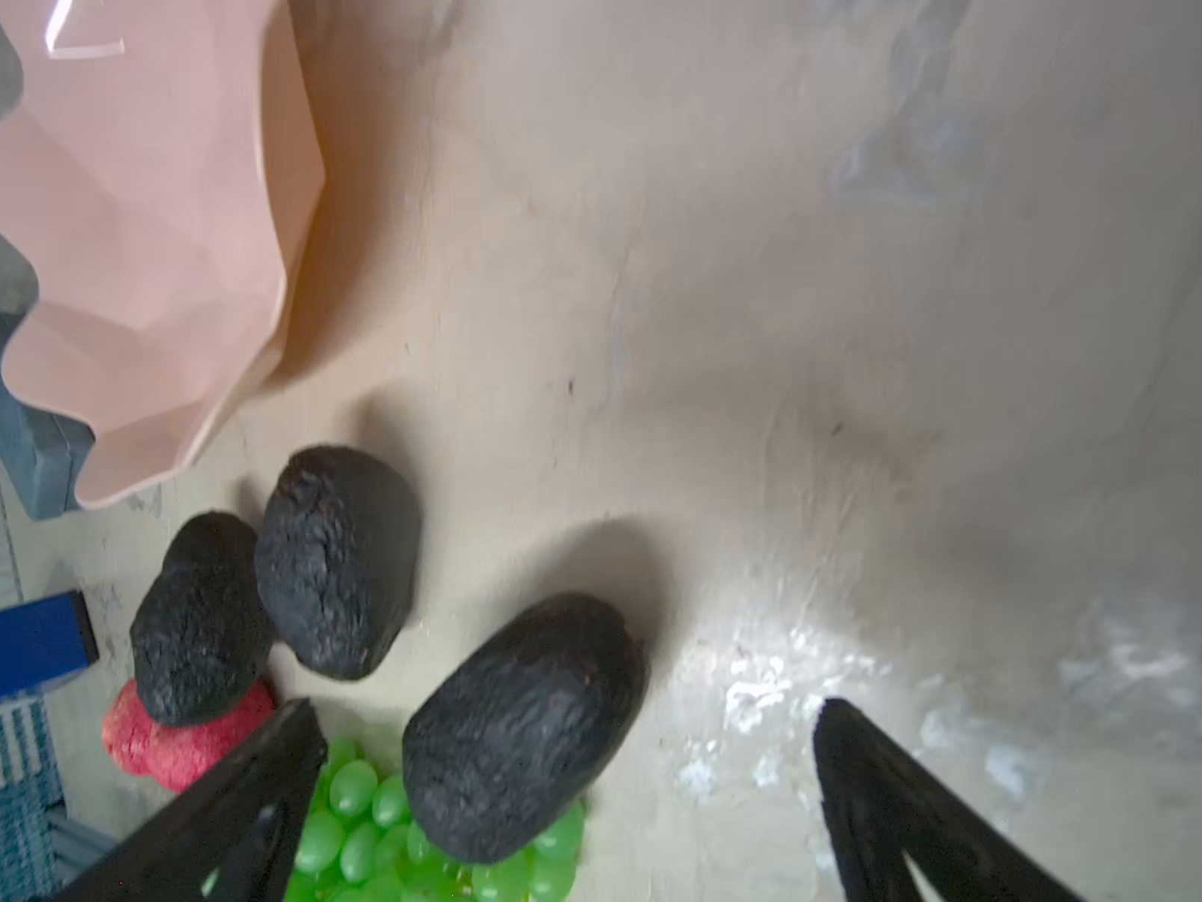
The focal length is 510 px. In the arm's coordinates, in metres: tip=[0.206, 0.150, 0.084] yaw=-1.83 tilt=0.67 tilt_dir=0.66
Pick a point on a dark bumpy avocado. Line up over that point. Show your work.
Dark bumpy avocado: pixel (517, 730)
Going straight down, the gripper lands at: (685, 606)
Offset right in the picture ≈ -0.031 m
Offset up in the picture ≈ -0.024 m
Picture right, in the arm's axes = (cos(yaw), sin(yaw)) = (cos(-1.83), sin(-1.83)) = (-0.256, -0.967)
Picture up, in the arm's axes = (-sin(yaw), cos(yaw)) = (0.967, -0.256)
Move = offset right × picture right + offset up × picture up = -0.031 × (-0.256, -0.967) + (-0.024) × (0.967, -0.256) = (-0.015, 0.036) m
Goal = tip + move = (0.206, 0.150) + (-0.015, 0.036) = (0.191, 0.186) m
Length of the move = √((-0.015)² + 0.036²) = 0.039 m
Already lined up (within 0.02 m)? 0.039 ≥ 0.02, so no
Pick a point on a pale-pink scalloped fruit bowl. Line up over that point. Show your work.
Pale-pink scalloped fruit bowl: pixel (147, 177)
Going straight down, the gripper lands at: (685, 606)
Offset right in the picture ≈ -0.296 m
Offset up in the picture ≈ 0.172 m
Picture right, in the arm's axes = (cos(yaw), sin(yaw)) = (cos(-1.83), sin(-1.83)) = (-0.256, -0.967)
Picture up, in the arm's axes = (-sin(yaw), cos(yaw)) = (0.967, -0.256)
Move = offset right × picture right + offset up × picture up = -0.296 × (-0.256, -0.967) + 0.172 × (0.967, -0.256) = (0.242, 0.242) m
Goal = tip + move = (0.206, 0.150) + (0.242, 0.242) = (0.448, 0.392) m
Length of the move = √(0.242² + 0.242²) = 0.342 m
Already lined up (within 0.02 m)? 0.342 ≥ 0.02, so no
